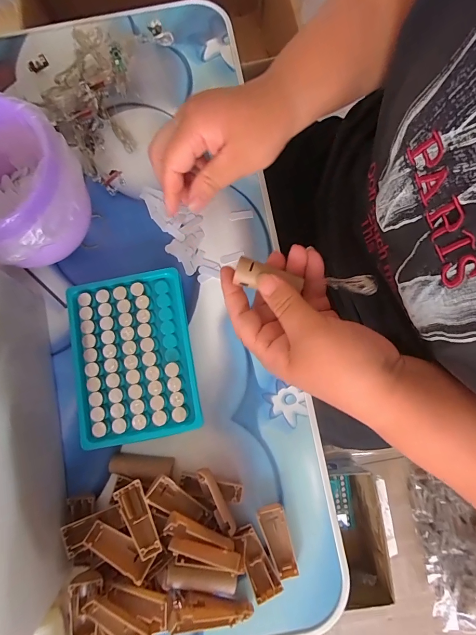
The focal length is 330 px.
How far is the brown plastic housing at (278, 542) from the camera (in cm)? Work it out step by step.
Edge pixels: (268, 505), (287, 579)
Real span ≈ 5.8 cm
Span in pixels = √((287 − 268)² + (579 − 505)²) = 76 px
Distance = focal length × real span / span in pixels = 330 × 5.8 / 76 = 25.2 cm
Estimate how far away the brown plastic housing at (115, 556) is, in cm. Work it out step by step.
Edge pixels: (89, 531), (147, 573)
Real span ≈ 5.2 cm
Span in pixels = √((147 − 89)² + (573 − 531)²) = 72 px
Distance = focal length × real span / span in pixels = 330 × 5.2 / 72 = 23.8 cm
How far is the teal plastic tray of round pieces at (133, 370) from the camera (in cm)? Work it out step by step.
Edge pixels: (118, 278), (144, 441)
Real span ≈ 13.6 cm
Span in pixels = √((144 − 118)² + (441 − 278)²) = 165 px
Distance = focal length × real span / span in pixels = 330 × 13.6 / 165 = 27.2 cm
